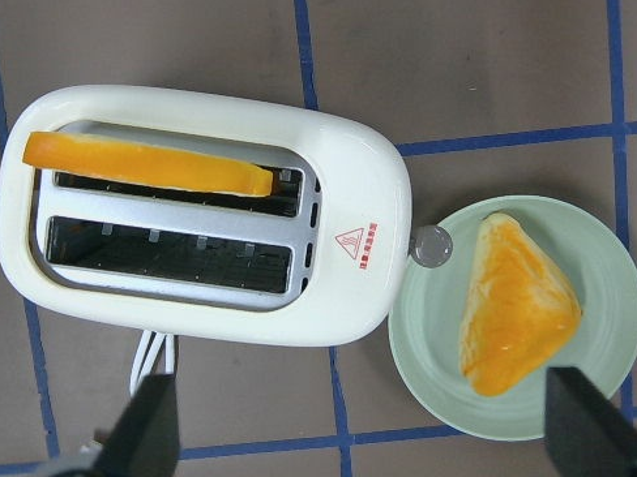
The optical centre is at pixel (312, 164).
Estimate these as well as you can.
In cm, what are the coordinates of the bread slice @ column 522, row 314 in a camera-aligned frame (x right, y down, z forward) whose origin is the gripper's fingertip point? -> (14.2, 5.2, 28.2)
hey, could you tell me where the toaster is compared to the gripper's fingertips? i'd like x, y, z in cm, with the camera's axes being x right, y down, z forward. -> (-1.8, -0.2, 16.3)
